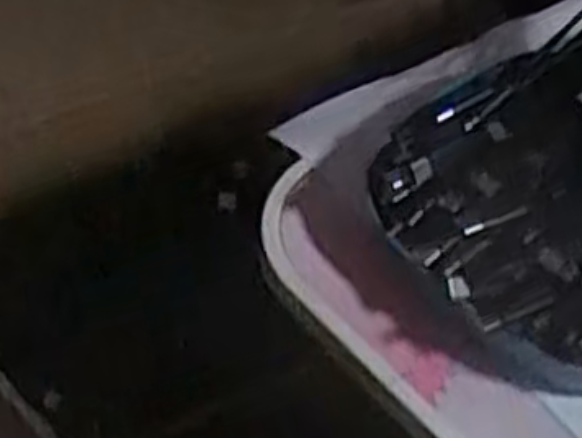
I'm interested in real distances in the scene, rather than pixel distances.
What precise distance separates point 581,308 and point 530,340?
0.02 m

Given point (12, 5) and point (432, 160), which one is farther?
point (12, 5)

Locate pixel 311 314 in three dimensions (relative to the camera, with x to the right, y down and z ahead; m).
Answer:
(0.007, 0.033, 0.407)

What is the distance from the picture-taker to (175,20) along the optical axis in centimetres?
82.8

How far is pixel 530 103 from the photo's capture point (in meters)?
0.40

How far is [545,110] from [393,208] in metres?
0.06

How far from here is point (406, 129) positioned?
0.42m

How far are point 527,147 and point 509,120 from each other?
0.02 meters

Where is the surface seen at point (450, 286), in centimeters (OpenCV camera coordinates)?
(5.2, 2.2, 37.9)

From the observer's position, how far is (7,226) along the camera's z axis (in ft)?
2.75

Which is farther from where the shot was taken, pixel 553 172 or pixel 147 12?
pixel 147 12

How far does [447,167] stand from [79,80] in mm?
584

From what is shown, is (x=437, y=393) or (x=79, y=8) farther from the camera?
(x=79, y=8)

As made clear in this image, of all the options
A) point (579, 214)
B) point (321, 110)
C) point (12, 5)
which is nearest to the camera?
point (579, 214)

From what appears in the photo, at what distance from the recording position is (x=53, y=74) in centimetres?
89.8

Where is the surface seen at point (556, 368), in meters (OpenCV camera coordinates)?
(0.084, 0.047, 0.366)

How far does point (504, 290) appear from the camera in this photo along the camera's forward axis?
374mm

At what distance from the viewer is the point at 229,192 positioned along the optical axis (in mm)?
853

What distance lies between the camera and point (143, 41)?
0.89 meters

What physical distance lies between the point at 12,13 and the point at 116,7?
0.08m

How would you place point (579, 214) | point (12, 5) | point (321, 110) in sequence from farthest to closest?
point (12, 5), point (321, 110), point (579, 214)

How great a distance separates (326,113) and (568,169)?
0.437ft

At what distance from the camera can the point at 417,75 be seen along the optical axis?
0.51 m
